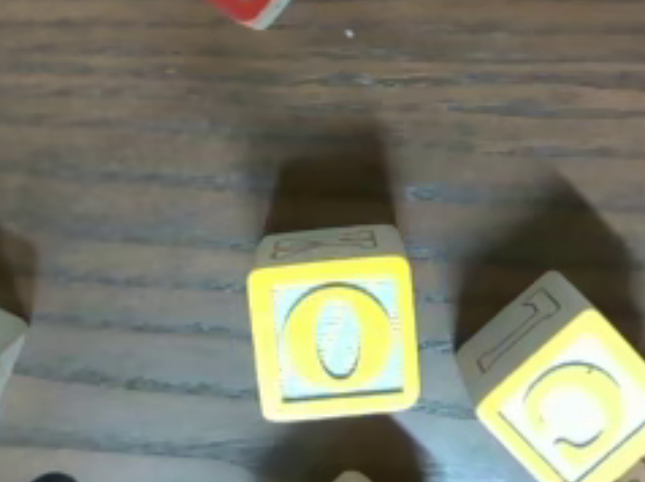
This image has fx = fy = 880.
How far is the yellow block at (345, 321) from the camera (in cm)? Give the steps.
Physical size ≈ 2.9 cm
Opposite edges: (254, 330), (413, 316)
Apparent size = √((413 − 254)² + (330 − 316)²) = 160 px
Depth = focal length × physical size / apparent size = 880 × 2.9 / 160 = 15.9 cm
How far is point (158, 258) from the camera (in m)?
0.187
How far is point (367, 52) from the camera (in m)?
0.180
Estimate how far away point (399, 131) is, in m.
0.183
